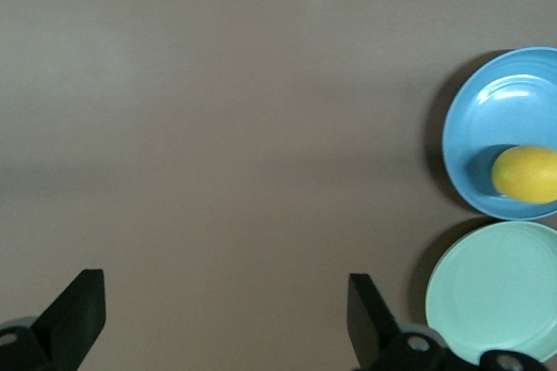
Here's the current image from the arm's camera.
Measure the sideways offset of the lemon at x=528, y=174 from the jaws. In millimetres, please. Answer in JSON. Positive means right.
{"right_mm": 296}
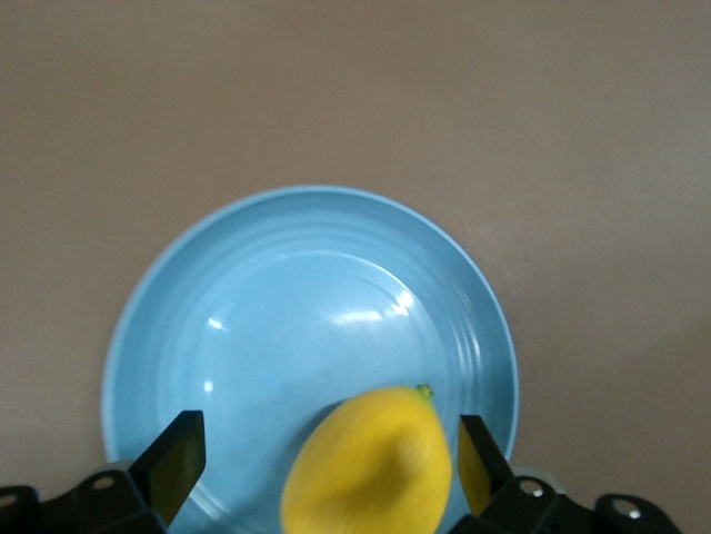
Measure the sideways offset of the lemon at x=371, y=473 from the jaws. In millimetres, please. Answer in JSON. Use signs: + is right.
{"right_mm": 15}
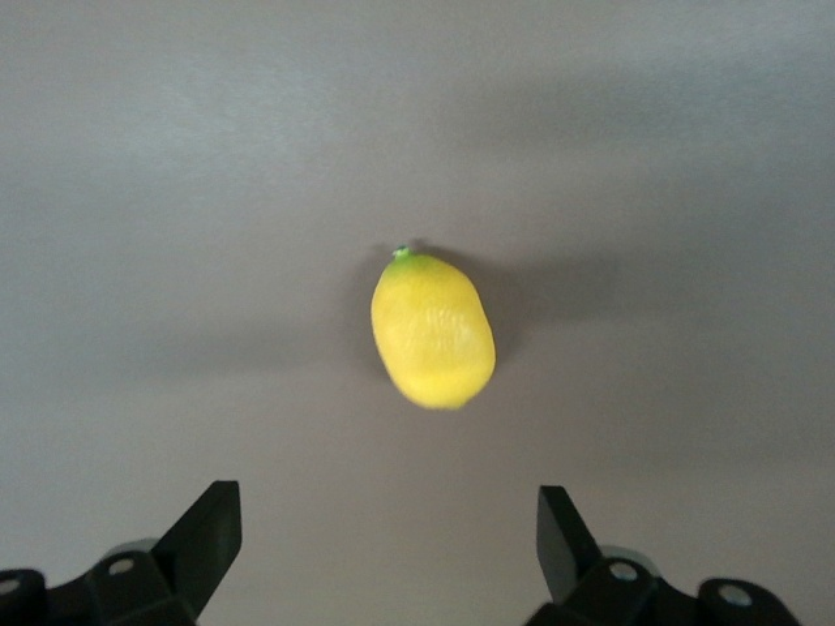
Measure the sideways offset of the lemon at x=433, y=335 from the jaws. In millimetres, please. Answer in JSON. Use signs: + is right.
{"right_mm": 16}
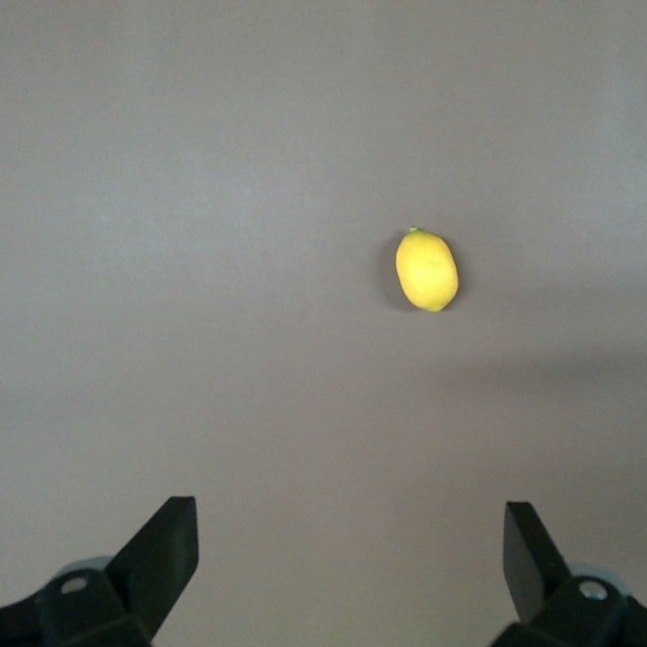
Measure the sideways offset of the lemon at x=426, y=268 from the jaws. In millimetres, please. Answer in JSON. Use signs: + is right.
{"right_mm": 54}
